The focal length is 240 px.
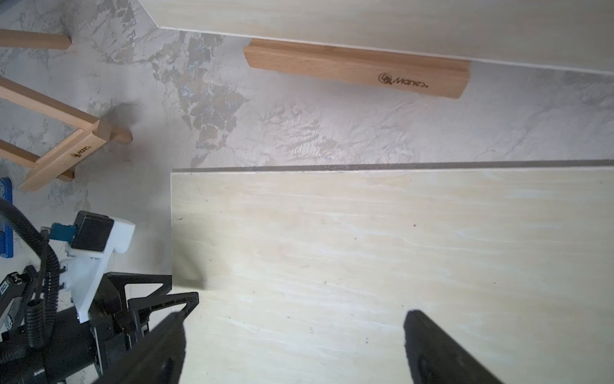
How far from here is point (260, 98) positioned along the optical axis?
0.289m

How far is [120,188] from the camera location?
0.366m

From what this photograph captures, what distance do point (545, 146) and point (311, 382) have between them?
0.317 metres

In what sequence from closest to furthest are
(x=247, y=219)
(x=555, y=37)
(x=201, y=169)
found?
(x=555, y=37) → (x=247, y=219) → (x=201, y=169)

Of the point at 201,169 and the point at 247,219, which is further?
the point at 201,169

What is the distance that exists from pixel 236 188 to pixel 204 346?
0.679 ft

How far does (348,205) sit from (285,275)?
0.351 feet

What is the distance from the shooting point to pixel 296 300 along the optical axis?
27.8cm

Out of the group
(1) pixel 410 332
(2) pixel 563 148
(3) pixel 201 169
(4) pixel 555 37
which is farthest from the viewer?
(3) pixel 201 169

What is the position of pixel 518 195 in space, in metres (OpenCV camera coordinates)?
(0.183, 0.003, 0.218)

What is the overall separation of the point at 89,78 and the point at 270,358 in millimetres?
495

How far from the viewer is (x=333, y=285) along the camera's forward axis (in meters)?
0.265

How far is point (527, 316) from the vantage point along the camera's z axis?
219 mm

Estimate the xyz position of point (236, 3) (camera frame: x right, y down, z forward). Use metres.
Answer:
(-0.062, -0.153, 0.205)

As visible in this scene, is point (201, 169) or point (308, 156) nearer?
point (308, 156)

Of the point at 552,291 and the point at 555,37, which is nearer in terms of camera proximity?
the point at 555,37

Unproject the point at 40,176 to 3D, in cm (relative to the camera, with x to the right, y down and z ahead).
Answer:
(-40.2, -2.2, 34.0)

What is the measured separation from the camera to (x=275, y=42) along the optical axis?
225 mm

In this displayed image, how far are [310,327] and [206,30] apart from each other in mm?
323

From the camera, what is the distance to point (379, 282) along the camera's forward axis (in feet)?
0.828

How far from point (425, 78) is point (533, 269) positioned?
0.589ft

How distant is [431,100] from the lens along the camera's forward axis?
236 mm

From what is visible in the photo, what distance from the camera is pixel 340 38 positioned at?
0.201 m
